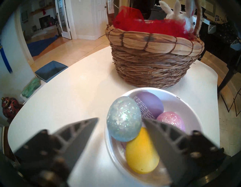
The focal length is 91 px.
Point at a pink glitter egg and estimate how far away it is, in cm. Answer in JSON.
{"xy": [171, 120], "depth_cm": 11.2}
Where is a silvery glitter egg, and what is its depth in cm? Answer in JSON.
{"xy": [124, 119], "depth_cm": 9.3}
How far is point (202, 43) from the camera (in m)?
0.155
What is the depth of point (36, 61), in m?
1.890
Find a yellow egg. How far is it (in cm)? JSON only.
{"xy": [141, 154], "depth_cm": 9.2}
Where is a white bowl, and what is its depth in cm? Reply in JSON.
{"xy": [194, 114], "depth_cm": 12.7}
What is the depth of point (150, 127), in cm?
9.9
